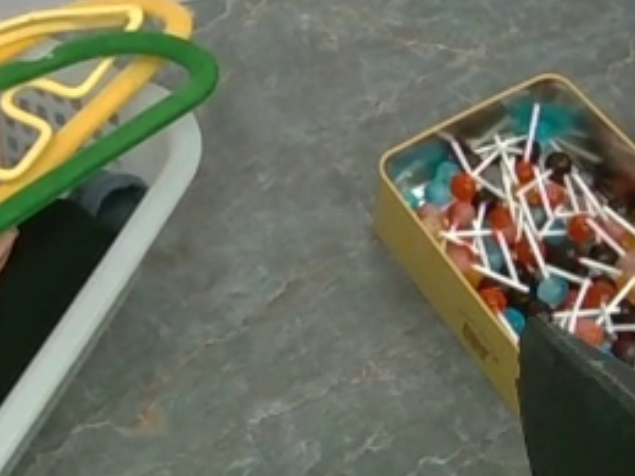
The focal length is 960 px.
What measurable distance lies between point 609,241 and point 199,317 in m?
0.205

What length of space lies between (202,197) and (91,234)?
0.409ft

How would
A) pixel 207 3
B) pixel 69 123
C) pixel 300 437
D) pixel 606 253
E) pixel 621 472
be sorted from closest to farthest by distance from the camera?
1. pixel 621 472
2. pixel 69 123
3. pixel 300 437
4. pixel 606 253
5. pixel 207 3

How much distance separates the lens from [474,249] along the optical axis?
1.575ft

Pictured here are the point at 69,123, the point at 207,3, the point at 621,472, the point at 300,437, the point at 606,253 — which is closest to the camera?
the point at 621,472

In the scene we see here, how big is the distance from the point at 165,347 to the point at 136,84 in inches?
5.32

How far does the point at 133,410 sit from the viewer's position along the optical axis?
0.452 metres

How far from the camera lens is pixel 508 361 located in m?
0.437

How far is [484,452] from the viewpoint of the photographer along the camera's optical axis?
1.459ft

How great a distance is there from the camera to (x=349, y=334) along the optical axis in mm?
476

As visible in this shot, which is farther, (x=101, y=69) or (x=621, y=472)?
(x=101, y=69)

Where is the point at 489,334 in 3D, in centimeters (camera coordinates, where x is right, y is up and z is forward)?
(7.6, -4.3, 43.7)

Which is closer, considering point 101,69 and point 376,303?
point 101,69

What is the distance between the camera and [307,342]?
0.473 m

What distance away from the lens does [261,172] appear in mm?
529

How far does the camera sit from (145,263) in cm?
49.6

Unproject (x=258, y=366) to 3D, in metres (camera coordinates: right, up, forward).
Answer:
(-0.029, -0.062, 0.466)

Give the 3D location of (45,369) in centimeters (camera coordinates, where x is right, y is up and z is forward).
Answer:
(-10.1, -4.8, 34.9)

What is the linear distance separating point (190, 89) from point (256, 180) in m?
0.141

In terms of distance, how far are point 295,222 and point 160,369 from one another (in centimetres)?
10.8

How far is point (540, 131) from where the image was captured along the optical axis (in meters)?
0.516

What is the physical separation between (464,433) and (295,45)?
257mm

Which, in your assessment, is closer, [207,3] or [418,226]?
[418,226]
